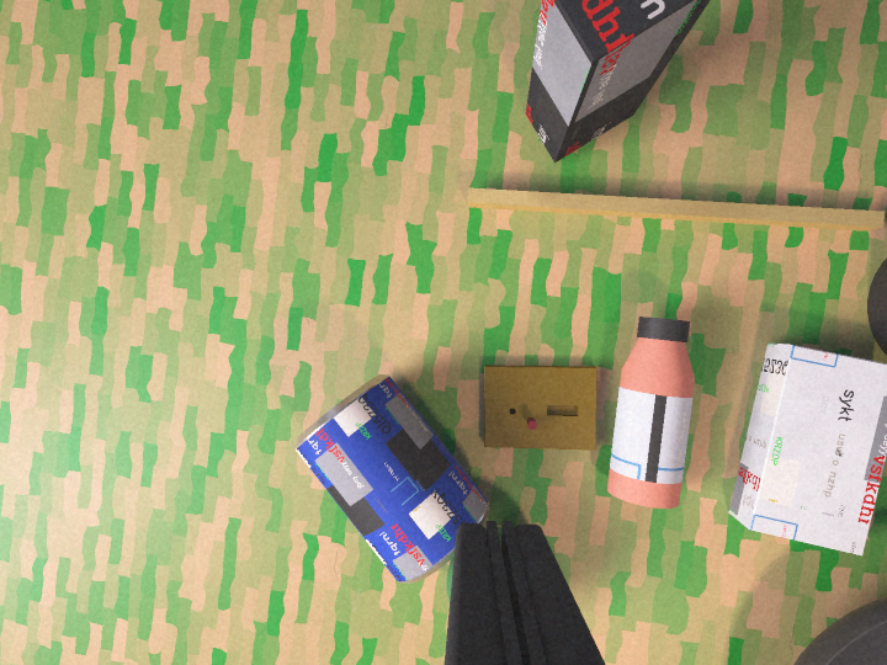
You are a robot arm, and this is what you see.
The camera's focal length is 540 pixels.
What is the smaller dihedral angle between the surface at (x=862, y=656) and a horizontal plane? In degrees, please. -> 0
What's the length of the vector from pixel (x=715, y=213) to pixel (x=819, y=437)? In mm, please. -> 149
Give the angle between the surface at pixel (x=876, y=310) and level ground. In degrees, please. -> 90
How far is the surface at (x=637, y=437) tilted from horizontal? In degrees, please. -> 35
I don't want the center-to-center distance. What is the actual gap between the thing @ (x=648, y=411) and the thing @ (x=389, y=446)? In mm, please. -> 76
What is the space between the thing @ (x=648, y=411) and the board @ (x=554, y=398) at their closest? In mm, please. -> 10
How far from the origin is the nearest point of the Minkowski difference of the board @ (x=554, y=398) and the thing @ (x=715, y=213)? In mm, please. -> 102
